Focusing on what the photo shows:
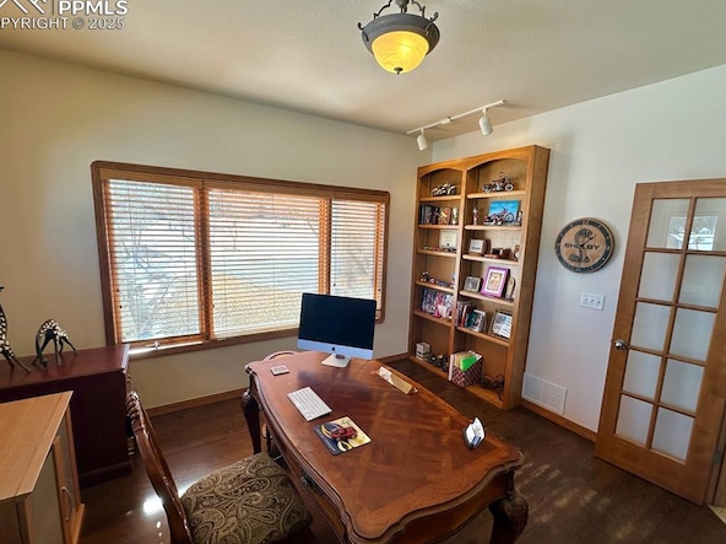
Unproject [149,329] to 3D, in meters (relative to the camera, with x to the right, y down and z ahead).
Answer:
(-1.75, 0.48, 2.69)

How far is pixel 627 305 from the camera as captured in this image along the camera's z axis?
2229 mm

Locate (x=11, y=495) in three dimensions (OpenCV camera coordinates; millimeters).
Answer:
(-1075, 685, 997)

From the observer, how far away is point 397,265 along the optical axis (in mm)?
3944

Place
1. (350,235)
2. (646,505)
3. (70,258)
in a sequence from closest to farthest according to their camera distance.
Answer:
1. (646,505)
2. (70,258)
3. (350,235)

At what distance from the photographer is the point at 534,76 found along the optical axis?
2.22 metres

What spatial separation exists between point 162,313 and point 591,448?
3597 millimetres

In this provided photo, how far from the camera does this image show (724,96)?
1969mm

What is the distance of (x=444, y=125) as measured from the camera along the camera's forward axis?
334 centimetres

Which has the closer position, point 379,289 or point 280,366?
point 280,366

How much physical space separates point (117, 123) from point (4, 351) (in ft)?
5.41

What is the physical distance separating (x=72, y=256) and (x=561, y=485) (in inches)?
147

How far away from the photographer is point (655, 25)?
5.36 feet

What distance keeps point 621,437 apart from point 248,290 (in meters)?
3.18

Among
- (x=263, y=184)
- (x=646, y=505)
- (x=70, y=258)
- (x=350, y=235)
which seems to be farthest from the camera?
(x=350, y=235)

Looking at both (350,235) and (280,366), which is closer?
(280,366)

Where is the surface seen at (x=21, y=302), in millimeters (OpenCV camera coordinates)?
(-2346, 214, 2274)

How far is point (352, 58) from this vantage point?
205 centimetres

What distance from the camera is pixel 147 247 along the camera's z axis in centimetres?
260

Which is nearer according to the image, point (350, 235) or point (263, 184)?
point (263, 184)

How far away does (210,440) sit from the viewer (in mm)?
2466

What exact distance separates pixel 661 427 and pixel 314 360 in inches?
93.7

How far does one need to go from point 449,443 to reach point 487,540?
84 centimetres
